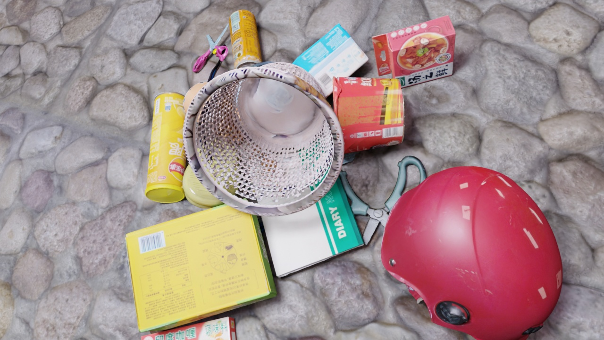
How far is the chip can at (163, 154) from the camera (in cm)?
83.8
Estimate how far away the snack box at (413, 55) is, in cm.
74.7
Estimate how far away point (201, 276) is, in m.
0.66
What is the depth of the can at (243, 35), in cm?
90.3
